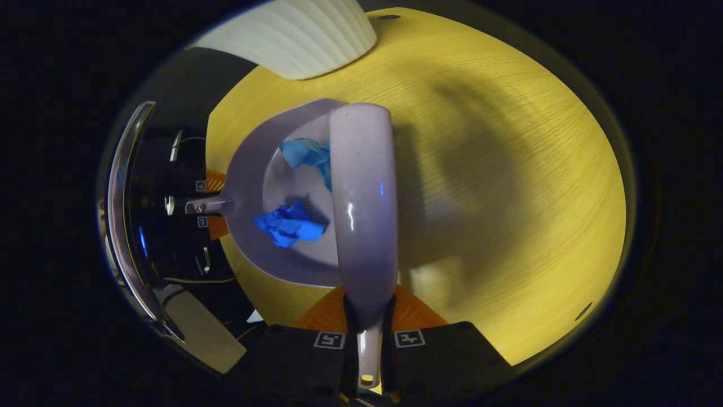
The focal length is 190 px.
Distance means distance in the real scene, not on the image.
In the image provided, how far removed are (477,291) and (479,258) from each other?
4.7 cm

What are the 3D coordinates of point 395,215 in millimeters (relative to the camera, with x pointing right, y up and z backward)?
(18, -5, -98)

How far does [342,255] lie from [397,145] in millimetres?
135

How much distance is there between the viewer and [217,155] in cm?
31.8

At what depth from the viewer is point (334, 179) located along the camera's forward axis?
0.099 metres

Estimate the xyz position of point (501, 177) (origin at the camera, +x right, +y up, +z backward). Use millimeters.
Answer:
(137, 34, -138)

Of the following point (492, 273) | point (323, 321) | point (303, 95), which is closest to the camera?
point (323, 321)

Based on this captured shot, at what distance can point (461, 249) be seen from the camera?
15.8 cm

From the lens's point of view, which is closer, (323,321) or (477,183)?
(323,321)

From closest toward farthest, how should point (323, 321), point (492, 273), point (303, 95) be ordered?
point (323, 321), point (492, 273), point (303, 95)

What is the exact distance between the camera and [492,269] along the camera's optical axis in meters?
0.146

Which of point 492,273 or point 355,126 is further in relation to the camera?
point 492,273

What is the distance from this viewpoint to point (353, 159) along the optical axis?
0.299 feet

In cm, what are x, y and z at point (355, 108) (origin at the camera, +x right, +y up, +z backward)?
(-0.4, 6.2, -8.6)

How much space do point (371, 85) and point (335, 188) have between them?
0.179 metres

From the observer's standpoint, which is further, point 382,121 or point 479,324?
point 479,324

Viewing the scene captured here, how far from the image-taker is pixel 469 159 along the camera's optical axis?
0.486ft

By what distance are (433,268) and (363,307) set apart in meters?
0.101

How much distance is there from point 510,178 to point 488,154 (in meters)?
0.036

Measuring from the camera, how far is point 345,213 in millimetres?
96

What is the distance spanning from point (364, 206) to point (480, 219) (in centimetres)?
12.8

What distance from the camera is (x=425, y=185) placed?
167mm

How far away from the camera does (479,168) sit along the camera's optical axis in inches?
5.72
